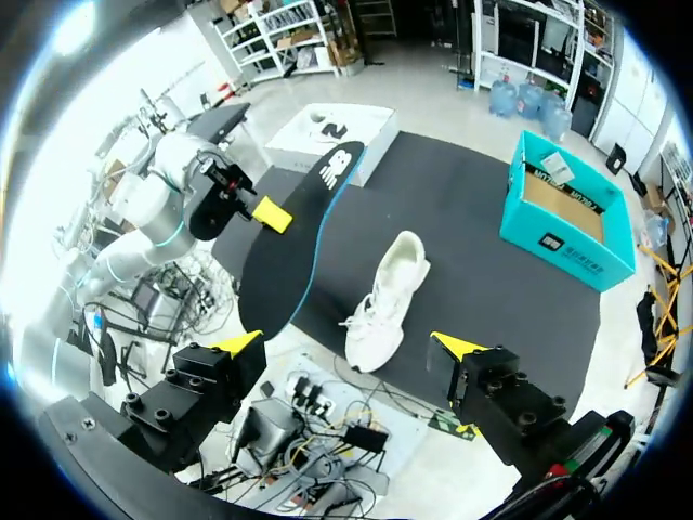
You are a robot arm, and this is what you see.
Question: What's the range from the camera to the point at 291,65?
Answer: About 295 centimeters.

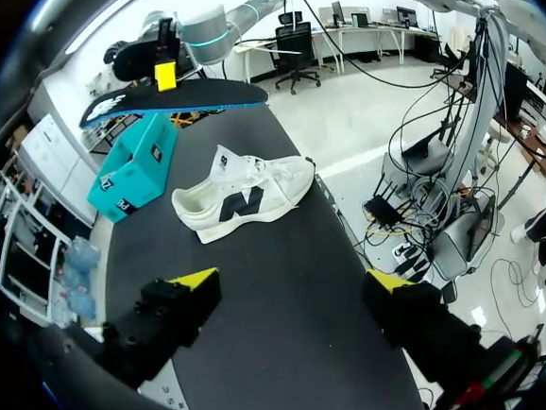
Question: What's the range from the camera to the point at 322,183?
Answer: About 135 centimeters.

